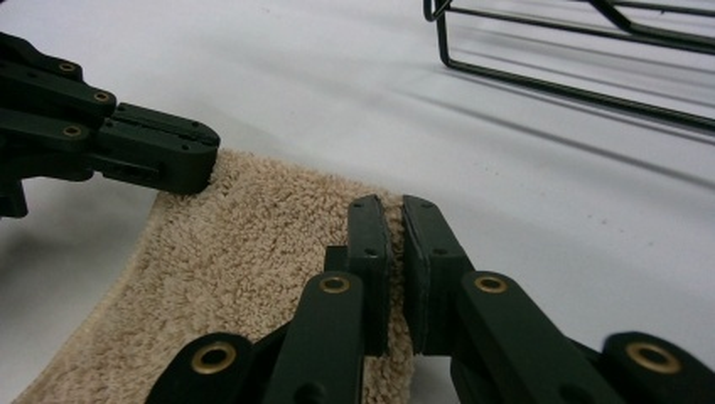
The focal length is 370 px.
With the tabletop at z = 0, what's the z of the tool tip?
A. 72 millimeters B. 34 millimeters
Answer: B.
